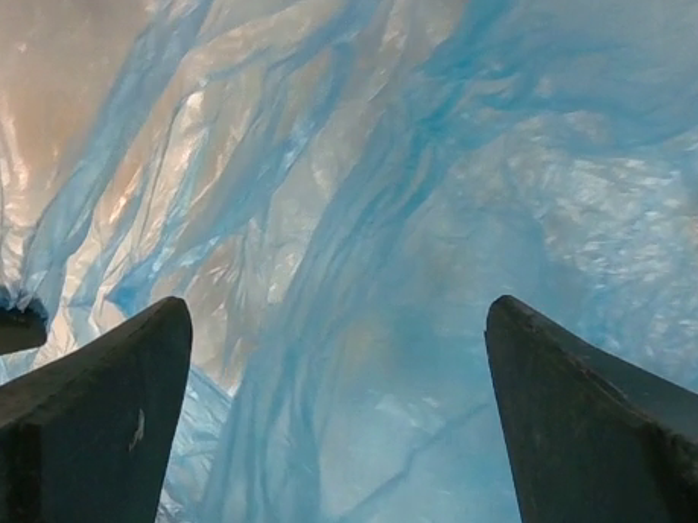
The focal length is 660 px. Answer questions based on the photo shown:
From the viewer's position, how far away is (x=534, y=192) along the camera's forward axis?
0.26 metres

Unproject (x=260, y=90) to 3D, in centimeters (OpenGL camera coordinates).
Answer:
(-3.6, 7.0, -26.5)

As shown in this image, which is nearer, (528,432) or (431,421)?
(528,432)

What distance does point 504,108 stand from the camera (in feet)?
0.83

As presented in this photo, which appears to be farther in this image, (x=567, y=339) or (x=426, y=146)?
(x=426, y=146)

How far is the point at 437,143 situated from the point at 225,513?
0.20m

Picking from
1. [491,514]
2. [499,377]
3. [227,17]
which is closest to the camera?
[499,377]

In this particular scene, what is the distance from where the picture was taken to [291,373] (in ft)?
0.97

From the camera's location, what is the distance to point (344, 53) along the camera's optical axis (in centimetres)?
25.6

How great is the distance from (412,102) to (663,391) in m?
0.18

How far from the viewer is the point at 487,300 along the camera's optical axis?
0.896ft

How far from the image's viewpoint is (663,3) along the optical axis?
234mm

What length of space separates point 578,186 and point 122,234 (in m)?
0.19

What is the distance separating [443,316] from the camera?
0.912 feet

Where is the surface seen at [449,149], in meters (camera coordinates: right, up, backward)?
(0.040, 0.044, -0.259)

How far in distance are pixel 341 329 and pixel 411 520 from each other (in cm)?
9.7

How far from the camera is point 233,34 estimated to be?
0.26 m

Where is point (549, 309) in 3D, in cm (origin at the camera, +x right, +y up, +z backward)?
(8.2, -1.9, -27.0)

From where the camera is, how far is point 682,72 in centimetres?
23.9

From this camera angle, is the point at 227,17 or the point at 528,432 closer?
the point at 528,432

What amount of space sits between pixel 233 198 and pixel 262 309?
0.05m

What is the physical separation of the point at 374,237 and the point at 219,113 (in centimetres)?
8.3

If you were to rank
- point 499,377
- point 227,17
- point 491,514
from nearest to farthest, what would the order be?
point 499,377 < point 227,17 < point 491,514
